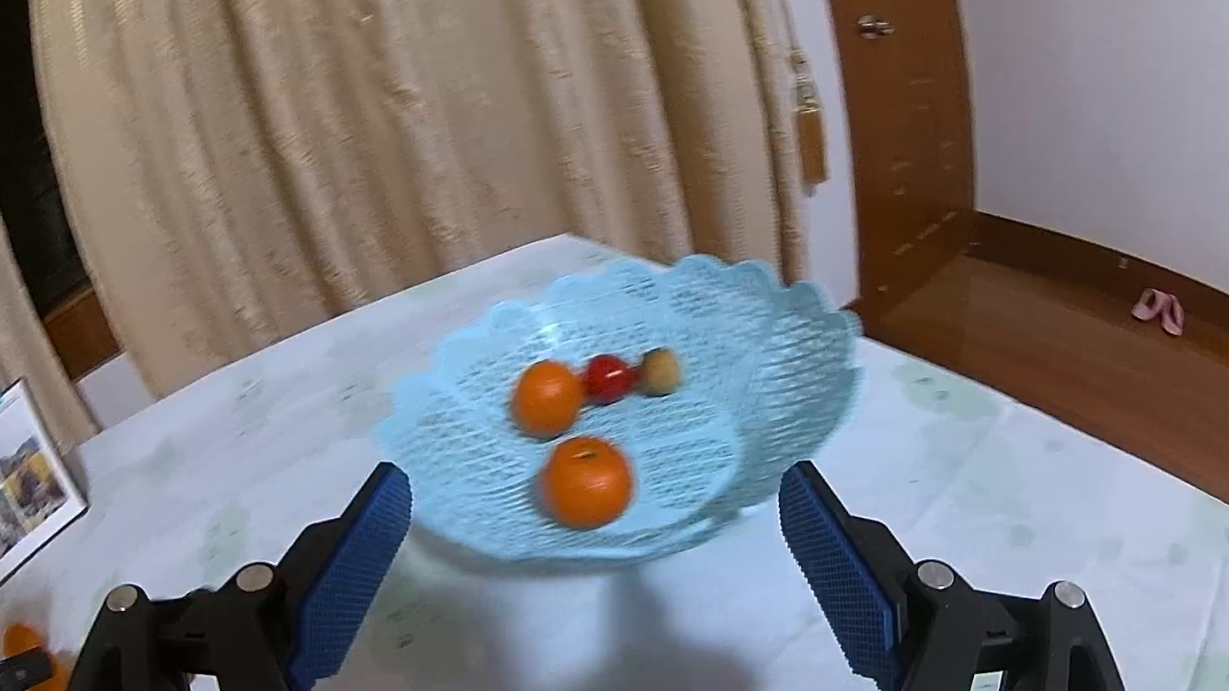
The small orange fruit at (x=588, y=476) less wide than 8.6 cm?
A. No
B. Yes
B
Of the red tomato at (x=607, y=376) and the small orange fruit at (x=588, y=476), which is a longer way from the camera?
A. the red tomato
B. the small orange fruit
A
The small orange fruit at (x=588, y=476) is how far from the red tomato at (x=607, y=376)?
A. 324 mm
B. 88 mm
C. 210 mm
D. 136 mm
B
